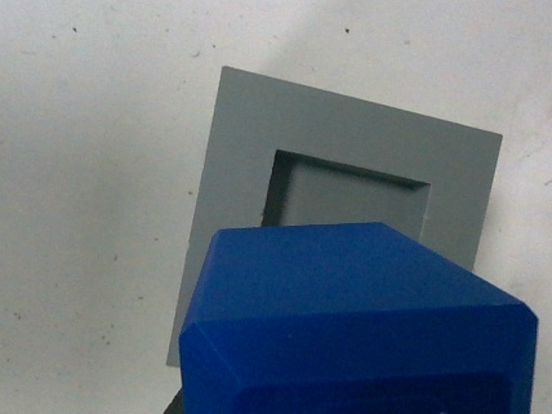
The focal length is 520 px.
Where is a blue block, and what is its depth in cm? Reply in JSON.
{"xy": [357, 372], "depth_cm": 6.0}
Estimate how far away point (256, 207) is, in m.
0.157
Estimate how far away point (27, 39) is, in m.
0.219
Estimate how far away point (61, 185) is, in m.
0.225
